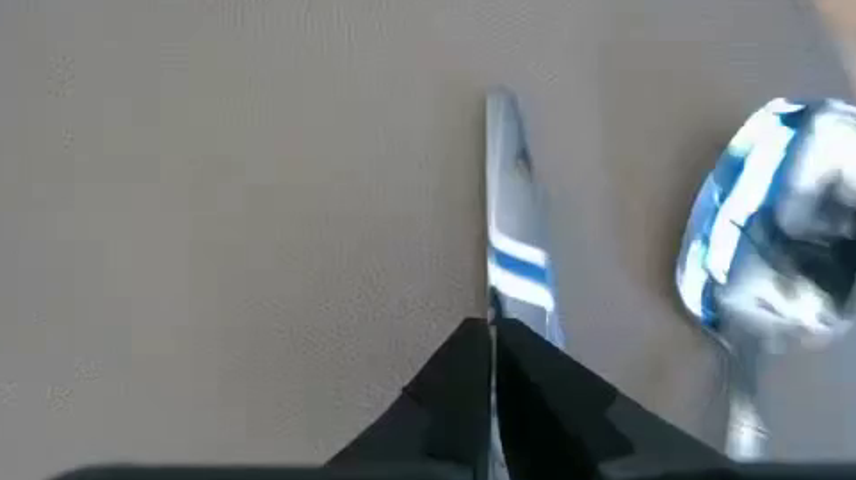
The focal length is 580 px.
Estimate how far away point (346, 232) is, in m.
0.139
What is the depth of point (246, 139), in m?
0.140
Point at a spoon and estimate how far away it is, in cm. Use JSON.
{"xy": [794, 191], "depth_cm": 12.7}
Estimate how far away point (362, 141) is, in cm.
14.0
